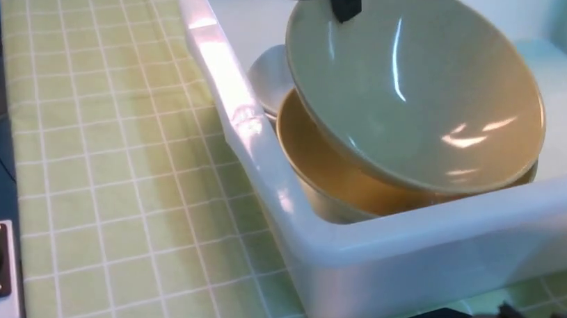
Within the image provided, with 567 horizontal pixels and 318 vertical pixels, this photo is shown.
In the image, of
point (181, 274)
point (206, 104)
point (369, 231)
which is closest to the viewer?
point (369, 231)

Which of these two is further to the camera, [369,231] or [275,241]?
[275,241]

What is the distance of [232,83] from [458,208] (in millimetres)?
184

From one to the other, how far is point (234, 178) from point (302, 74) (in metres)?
0.142

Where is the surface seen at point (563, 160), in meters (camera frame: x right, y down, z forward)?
(0.263, 0.001, 0.595)

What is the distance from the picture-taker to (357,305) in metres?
0.434

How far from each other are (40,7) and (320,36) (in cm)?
42.8

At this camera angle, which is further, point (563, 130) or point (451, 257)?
point (563, 130)

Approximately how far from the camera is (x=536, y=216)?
395mm

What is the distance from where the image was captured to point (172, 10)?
0.768 metres

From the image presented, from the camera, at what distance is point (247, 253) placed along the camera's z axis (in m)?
0.505

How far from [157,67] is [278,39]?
135mm

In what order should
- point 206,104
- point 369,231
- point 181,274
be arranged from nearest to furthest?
point 369,231 < point 181,274 < point 206,104

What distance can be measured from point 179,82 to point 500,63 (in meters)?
0.320

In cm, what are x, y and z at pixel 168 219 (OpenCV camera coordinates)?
(-9.7, 5.1, 52.9)

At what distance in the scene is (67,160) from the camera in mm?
578

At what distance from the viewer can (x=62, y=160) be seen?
22.74 inches

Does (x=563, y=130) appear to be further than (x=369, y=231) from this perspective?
Yes

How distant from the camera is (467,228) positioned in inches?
14.96

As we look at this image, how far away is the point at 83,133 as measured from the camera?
60.3 cm

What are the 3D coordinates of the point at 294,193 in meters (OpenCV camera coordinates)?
(0.007, 0.021, 0.379)

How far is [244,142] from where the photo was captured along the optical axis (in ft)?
1.366

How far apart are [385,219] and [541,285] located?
20.0 cm
